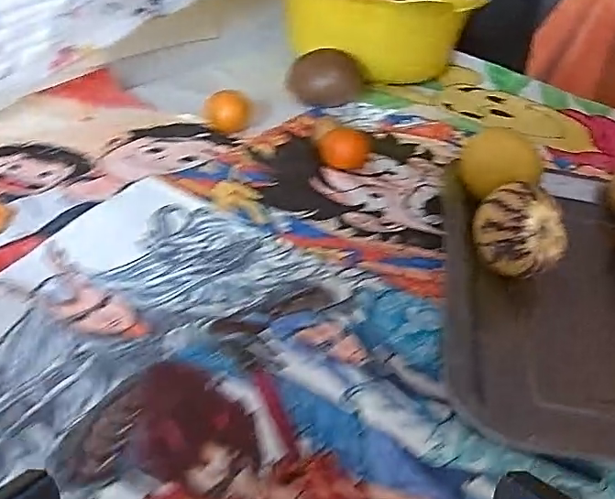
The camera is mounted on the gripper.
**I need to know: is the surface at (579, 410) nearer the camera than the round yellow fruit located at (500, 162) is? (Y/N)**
Y

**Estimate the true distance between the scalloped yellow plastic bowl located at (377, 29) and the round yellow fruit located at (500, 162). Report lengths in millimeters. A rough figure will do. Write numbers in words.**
two hundred thirty-one millimetres

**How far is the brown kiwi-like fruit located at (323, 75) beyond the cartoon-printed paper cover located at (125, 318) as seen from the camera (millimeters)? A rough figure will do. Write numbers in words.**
two hundred seventy-two millimetres

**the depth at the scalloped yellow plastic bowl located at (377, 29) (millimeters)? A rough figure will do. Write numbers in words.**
five hundred ninety-five millimetres

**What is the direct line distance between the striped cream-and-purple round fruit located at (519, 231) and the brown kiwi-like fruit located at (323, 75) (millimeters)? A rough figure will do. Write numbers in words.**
two hundred seventy-five millimetres

